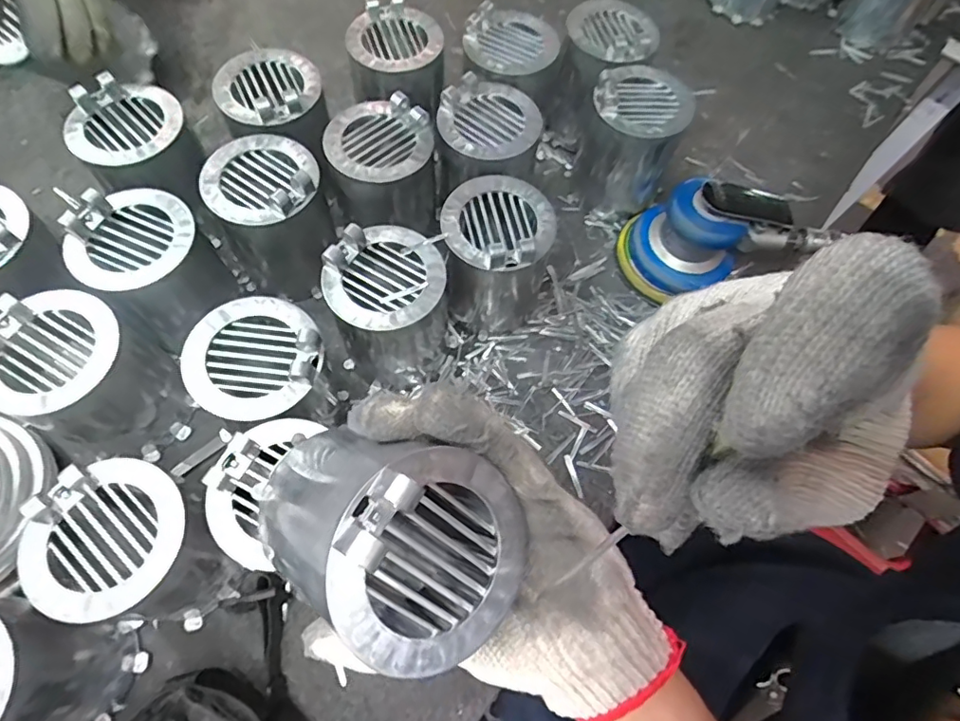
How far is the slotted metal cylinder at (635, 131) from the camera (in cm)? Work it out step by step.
Endpoints: (653, 67), (612, 213)
Actual size: about 14.5 cm
Size in the image = sqrt((653 - 612)^2 + (213 - 67)^2) = 152 px
Focal length: about 540 px
Depth = focal length * actual size / size in the image = 540 * 14.5 / 152 = 51.5 cm
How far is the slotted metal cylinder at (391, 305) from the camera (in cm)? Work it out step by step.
Endpoints: (384, 225), (384, 387)
Actual size: about 12.9 cm
Size in the image = 387 - 225 = 162 px
Depth = focal length * actual size / size in the image = 540 * 12.9 / 162 = 43.0 cm
